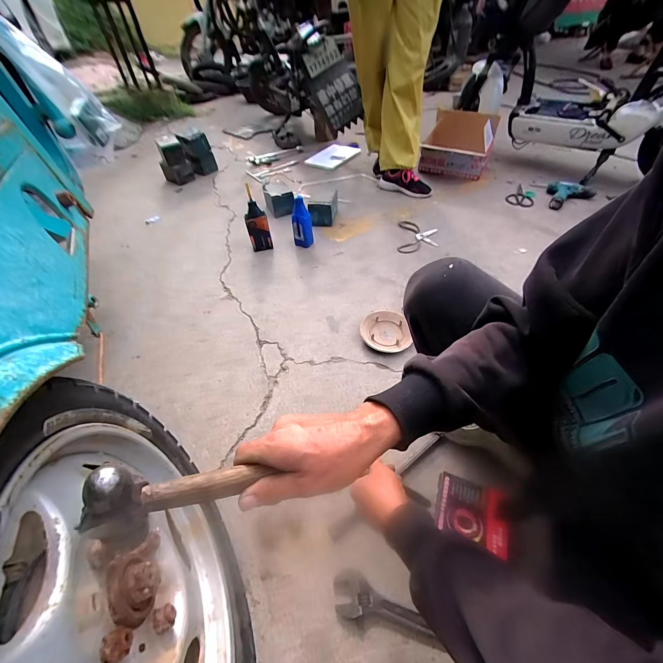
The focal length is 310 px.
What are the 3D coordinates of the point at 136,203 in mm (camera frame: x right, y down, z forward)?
(-958, -630, 1542)

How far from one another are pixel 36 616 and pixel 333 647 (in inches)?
17.98

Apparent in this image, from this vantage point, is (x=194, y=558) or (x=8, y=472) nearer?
(x=8, y=472)

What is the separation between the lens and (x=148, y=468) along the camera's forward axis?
1.350 feet

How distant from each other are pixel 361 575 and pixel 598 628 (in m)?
0.403

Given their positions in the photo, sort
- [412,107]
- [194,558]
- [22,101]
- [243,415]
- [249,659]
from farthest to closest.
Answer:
[412,107] > [22,101] > [243,415] > [194,558] > [249,659]

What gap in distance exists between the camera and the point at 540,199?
1360 millimetres

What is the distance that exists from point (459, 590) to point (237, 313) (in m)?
0.867

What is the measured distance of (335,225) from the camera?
125.9 cm

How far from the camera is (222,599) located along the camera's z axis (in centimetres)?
40.3

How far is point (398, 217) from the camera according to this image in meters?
1.283

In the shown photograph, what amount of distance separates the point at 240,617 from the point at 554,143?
6.825ft

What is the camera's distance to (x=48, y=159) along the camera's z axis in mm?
496

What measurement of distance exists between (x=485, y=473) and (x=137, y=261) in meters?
1.354

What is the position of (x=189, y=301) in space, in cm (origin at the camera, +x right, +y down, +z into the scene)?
(-46.7, -9.9, 103.1)

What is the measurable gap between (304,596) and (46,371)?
541 mm

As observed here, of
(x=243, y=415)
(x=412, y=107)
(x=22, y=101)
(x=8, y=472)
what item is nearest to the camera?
(x=8, y=472)

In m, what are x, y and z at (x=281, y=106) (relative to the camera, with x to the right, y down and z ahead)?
(-0.336, -1.524, 2.127)

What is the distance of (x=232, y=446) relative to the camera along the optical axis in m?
0.709

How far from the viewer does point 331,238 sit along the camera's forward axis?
47.46 inches

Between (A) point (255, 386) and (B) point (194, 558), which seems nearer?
(B) point (194, 558)

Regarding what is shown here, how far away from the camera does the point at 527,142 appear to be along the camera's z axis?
1.603m

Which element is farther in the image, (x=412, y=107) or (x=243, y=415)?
(x=412, y=107)
